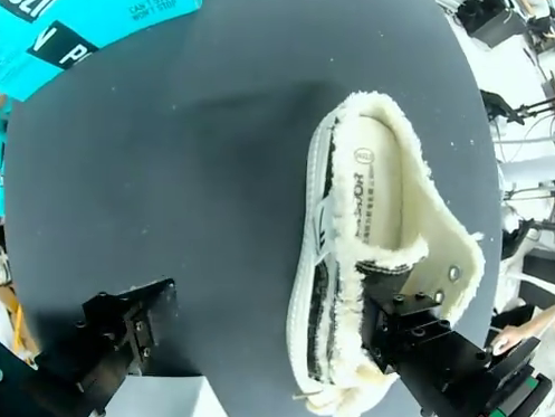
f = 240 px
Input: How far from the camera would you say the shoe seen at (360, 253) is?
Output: Its depth is about 10.9 centimetres.
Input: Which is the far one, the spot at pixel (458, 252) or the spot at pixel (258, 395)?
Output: The spot at pixel (258, 395), by depth.
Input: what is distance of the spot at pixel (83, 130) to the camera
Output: Around 16.5 centimetres.
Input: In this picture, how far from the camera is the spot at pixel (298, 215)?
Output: Roughly 18.5 centimetres.
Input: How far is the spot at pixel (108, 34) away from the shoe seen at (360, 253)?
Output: Around 29.3 centimetres.
